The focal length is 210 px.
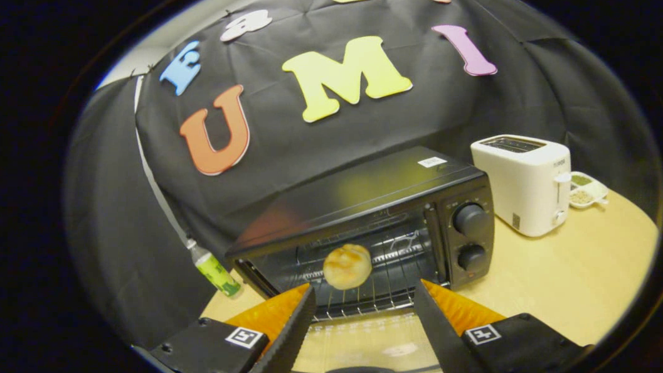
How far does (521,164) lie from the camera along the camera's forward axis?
197 mm

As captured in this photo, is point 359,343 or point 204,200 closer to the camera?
point 359,343

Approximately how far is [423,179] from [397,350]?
243mm

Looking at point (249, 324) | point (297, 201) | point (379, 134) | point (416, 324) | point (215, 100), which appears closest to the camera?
point (249, 324)

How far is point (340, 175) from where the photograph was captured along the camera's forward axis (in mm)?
373

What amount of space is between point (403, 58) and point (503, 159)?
1.638 ft

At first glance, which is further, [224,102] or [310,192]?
[224,102]

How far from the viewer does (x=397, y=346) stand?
170 millimetres

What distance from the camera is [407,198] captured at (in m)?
0.17

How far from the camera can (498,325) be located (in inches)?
1.76

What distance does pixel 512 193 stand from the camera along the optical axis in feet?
0.78

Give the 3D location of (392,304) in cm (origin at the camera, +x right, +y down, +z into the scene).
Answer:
(7.5, 17.6, 21.8)

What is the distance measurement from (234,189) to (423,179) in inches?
24.17

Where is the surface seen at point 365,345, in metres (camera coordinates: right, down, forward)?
(0.035, 0.240, 0.191)

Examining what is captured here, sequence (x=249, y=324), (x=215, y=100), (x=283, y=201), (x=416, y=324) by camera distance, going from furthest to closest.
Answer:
1. (x=215, y=100)
2. (x=283, y=201)
3. (x=416, y=324)
4. (x=249, y=324)

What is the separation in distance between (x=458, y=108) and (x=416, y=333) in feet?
2.13

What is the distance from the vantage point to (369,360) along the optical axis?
0.535 ft

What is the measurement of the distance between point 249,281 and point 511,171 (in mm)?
429

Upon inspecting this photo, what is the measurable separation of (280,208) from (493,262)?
354 mm

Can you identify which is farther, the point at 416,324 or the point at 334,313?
the point at 334,313

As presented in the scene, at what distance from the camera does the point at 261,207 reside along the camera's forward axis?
638 millimetres

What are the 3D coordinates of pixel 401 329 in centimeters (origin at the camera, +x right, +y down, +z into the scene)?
(8.5, 21.4, 19.5)

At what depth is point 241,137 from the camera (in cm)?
61.2
